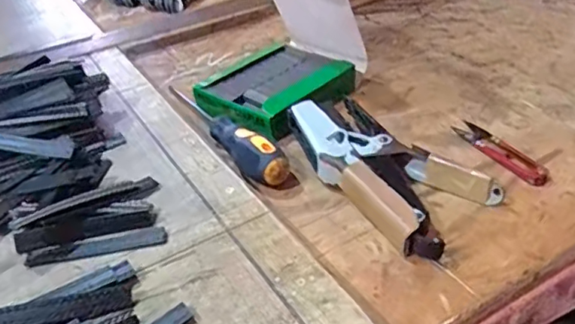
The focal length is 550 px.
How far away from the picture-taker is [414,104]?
0.548 metres

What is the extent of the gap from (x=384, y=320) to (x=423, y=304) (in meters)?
0.027

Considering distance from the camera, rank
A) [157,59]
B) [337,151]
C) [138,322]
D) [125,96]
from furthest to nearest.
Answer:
1. [157,59]
2. [125,96]
3. [337,151]
4. [138,322]

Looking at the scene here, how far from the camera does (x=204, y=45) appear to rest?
71.2 centimetres

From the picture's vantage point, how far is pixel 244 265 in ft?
1.159

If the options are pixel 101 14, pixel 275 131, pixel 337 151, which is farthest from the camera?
pixel 101 14

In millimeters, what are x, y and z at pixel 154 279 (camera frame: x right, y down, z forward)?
(-84, 74, 348)

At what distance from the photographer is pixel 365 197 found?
405 millimetres

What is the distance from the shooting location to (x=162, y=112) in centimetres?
52.2

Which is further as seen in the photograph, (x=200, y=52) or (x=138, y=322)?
(x=200, y=52)

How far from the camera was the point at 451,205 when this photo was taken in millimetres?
418

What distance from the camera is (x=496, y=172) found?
17.46 inches

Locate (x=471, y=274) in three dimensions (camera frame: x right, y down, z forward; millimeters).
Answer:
(120, 73, 360)

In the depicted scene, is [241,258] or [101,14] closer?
[241,258]

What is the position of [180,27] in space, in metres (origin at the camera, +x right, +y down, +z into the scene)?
(-0.142, -0.178, 0.736)

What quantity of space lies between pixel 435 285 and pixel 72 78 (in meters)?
0.350

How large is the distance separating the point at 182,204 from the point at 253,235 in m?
0.066

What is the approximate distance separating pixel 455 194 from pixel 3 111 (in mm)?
379

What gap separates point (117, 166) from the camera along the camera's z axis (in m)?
0.458

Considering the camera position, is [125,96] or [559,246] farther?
[125,96]

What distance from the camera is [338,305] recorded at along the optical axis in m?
0.319

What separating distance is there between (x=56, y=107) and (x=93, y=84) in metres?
0.043

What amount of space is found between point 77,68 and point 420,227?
1.082 ft
